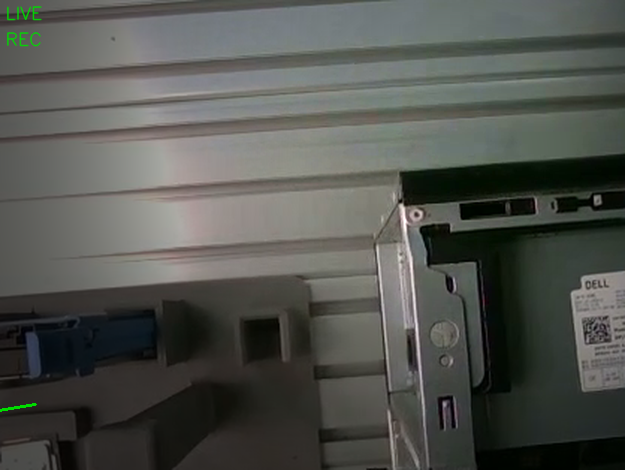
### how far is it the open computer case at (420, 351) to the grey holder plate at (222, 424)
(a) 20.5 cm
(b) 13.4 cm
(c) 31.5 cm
a

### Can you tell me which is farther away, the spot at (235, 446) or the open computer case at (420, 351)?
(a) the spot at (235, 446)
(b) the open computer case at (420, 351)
a

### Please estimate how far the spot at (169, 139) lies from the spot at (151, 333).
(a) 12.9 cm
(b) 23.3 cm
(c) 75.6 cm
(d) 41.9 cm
a

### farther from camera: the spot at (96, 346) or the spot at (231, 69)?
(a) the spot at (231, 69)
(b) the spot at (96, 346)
a

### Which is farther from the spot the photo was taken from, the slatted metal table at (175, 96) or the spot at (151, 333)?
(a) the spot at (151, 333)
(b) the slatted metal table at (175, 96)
b

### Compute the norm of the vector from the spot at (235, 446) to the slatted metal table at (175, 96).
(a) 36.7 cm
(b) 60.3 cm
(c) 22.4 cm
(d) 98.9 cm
c

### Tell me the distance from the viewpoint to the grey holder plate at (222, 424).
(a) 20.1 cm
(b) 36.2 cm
b

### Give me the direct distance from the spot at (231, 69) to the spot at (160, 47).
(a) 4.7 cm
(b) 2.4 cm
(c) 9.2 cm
a

